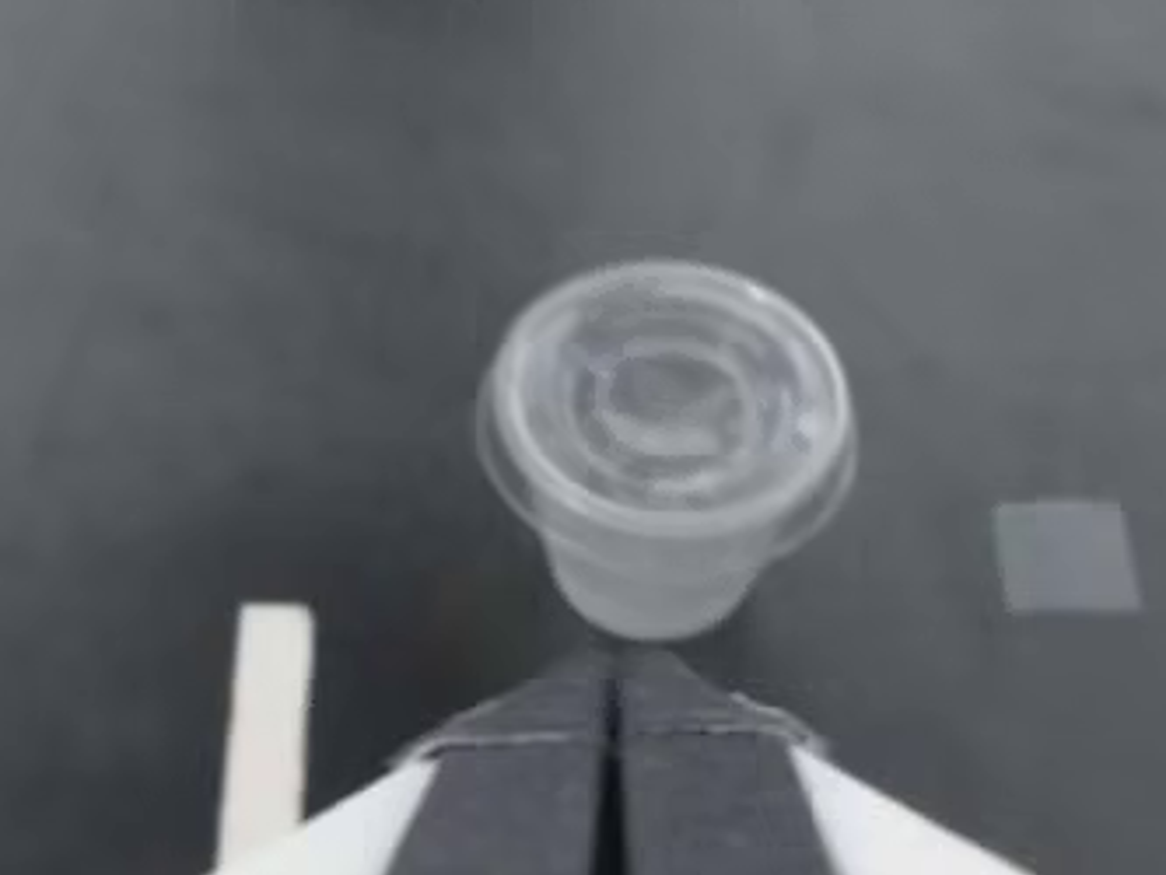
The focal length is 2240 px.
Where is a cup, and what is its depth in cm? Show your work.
Pixel: (663, 404)
Endpoints: (578, 278), (760, 573)
Size in pixels = √((760 − 578)² + (573 − 278)²) = 347 px
Physical size ≈ 4.2 cm
Distance = focal length × physical size ÷ size in pixels = 2240 × 4.2 ÷ 347 = 27.1 cm
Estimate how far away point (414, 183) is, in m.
0.33
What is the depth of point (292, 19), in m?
0.34
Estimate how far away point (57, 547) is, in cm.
28.6
